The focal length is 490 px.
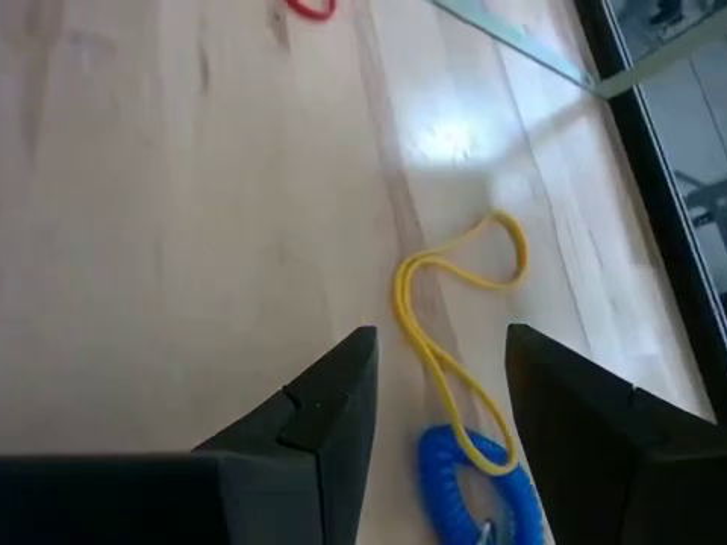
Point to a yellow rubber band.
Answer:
[405, 306]

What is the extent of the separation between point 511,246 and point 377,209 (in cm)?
7.8

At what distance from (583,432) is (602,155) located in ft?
0.997

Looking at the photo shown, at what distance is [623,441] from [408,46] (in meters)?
0.209

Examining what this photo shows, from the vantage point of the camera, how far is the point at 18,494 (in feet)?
0.118

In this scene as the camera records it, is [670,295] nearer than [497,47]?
No

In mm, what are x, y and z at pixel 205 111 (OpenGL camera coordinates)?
(-47, 49, -153)

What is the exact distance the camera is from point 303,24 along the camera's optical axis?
0.190 m

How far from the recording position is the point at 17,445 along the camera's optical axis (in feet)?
0.341

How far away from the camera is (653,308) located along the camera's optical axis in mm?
296

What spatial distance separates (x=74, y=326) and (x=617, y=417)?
0.112 metres

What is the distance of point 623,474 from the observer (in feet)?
0.199

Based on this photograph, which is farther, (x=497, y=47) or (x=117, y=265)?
(x=497, y=47)

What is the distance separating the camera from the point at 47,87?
0.128 m

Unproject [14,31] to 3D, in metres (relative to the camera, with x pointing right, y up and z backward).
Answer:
(-0.085, 0.059, -0.128)

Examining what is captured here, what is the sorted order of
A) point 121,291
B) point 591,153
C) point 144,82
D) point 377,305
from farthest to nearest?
point 591,153 → point 377,305 → point 144,82 → point 121,291

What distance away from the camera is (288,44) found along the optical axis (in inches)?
7.15

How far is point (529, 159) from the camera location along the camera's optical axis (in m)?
0.261
